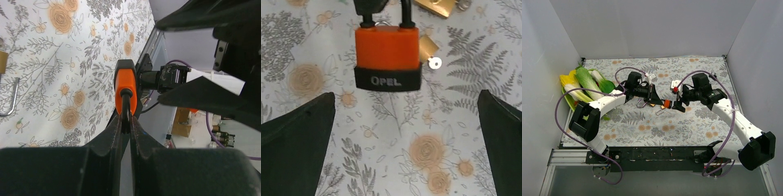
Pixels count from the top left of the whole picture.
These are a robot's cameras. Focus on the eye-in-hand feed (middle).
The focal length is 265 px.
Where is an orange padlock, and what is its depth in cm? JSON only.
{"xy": [387, 58], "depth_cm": 16.5}
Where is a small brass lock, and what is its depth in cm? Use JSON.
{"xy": [428, 47], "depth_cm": 33.1}
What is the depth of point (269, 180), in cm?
8.0
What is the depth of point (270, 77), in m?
0.309
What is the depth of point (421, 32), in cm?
34.5
